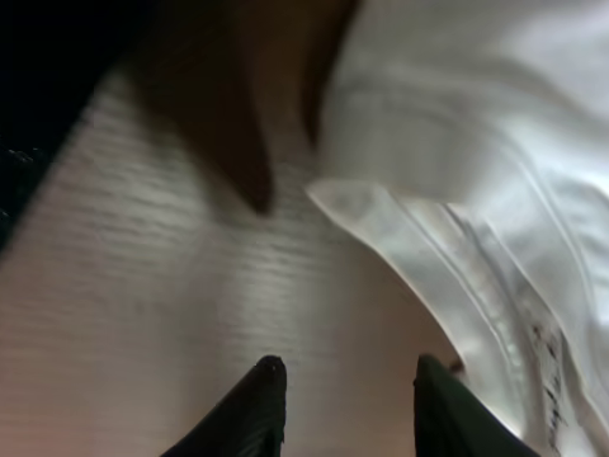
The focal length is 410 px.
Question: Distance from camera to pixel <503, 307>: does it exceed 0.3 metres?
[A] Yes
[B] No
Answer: B

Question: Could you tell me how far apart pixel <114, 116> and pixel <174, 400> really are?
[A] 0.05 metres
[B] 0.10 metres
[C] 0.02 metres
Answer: B

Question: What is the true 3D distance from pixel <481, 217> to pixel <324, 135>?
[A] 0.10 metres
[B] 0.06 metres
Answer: B

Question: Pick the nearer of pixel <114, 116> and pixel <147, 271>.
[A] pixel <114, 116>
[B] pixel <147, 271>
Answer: A

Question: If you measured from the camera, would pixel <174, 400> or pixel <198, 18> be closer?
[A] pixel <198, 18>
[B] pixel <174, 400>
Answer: A

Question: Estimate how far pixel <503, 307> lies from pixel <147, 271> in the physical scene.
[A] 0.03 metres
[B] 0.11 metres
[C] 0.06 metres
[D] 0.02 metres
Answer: B

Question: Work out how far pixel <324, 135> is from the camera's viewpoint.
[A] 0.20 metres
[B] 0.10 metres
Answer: B

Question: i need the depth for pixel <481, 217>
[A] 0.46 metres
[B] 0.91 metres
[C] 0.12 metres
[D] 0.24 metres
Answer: C

